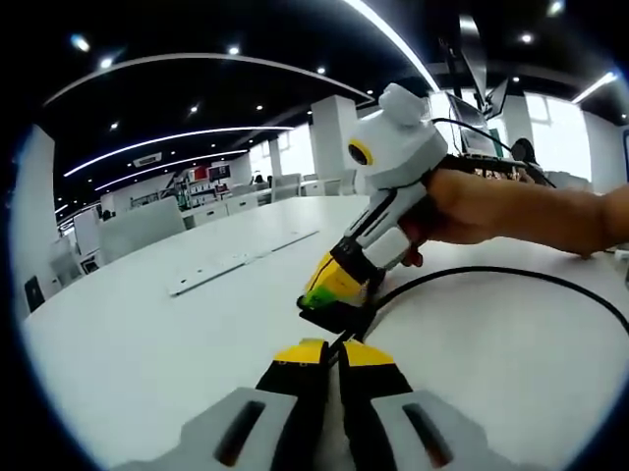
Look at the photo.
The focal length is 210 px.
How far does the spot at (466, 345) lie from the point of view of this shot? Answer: 4.1 inches.
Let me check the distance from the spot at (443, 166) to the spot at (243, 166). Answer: 261.2 inches.
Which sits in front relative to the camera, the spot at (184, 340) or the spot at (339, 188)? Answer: The spot at (184, 340).
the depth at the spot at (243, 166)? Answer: 225.8 inches.
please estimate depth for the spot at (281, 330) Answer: 6.1 inches.
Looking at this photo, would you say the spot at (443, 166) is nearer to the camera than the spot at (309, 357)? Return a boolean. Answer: False
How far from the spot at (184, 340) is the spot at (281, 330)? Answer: 3.8 inches.
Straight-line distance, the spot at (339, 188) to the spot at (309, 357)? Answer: 136.3 inches.
